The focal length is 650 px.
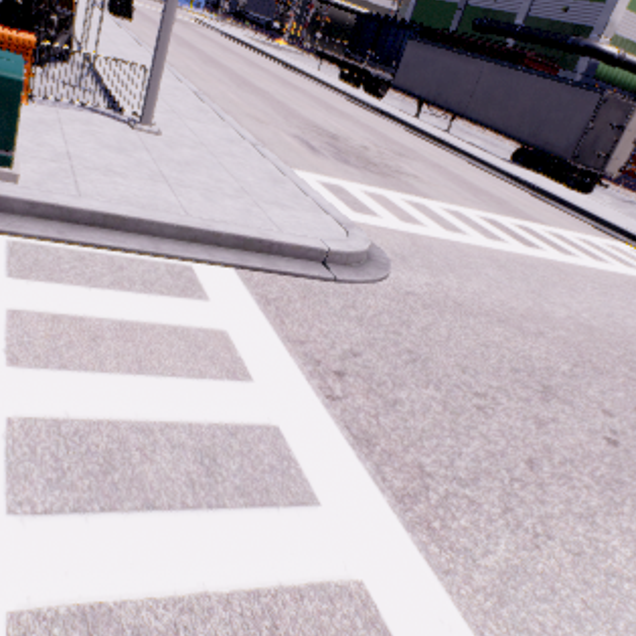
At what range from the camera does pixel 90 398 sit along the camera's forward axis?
14.3ft

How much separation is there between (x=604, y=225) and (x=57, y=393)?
1844 cm

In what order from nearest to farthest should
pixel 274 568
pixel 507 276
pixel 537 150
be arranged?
1. pixel 274 568
2. pixel 507 276
3. pixel 537 150

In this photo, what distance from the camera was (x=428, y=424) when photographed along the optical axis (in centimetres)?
560

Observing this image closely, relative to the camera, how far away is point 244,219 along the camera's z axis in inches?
323

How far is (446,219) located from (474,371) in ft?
23.7

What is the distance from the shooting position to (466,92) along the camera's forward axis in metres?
31.4

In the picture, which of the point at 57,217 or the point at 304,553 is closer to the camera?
the point at 304,553

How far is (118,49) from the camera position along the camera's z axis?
65.2ft

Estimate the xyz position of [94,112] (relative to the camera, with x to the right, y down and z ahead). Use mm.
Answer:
(-3903, -3568, 10972)

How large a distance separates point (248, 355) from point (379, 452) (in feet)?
4.75

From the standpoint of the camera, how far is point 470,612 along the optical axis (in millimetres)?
3791

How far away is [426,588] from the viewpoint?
3.84 m

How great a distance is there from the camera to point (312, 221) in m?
9.16

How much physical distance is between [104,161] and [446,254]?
570cm

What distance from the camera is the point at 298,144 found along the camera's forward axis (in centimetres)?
1615

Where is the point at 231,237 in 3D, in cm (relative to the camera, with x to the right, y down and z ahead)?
(-104, -95, 760)

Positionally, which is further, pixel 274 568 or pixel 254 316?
pixel 254 316

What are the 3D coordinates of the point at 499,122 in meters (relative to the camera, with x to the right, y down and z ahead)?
(7.89, -8.66, 29.16)

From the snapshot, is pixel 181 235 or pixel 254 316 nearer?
pixel 254 316

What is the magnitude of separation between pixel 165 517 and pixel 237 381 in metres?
1.69

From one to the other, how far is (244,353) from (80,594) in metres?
2.85

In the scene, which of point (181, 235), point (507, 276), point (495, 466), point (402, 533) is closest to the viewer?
point (402, 533)
